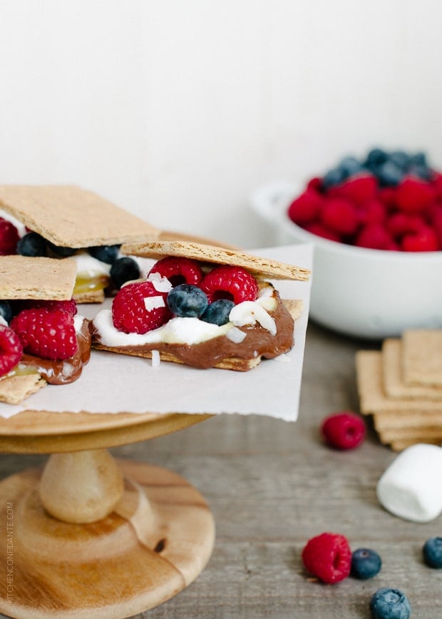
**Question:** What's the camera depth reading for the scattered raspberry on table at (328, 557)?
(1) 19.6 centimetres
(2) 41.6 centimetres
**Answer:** 2

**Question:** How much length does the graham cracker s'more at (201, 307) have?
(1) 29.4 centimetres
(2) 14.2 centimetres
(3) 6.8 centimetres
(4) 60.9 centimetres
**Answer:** 3

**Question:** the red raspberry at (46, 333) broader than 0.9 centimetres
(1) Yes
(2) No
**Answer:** 1

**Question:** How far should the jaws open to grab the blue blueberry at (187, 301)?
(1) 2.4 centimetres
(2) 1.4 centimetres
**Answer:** 2

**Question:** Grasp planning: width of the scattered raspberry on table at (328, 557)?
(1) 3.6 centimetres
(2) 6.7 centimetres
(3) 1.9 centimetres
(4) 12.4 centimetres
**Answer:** 3

